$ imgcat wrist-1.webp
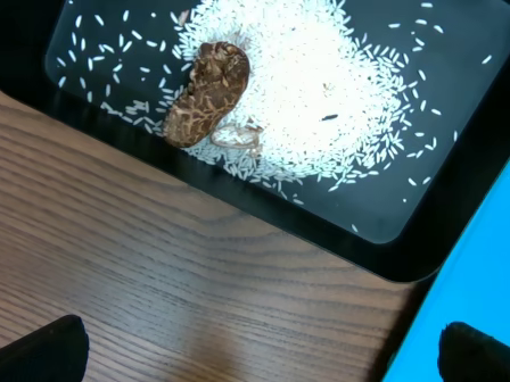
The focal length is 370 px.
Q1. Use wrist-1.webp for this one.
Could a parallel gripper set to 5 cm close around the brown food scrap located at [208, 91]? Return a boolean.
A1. true

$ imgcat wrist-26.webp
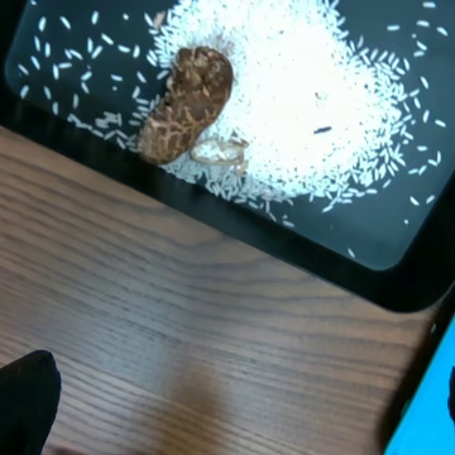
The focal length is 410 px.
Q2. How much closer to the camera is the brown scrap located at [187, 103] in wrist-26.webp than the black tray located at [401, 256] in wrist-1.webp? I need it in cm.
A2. 4.4 cm

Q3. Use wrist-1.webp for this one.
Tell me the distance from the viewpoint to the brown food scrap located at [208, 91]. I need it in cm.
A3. 19.9 cm

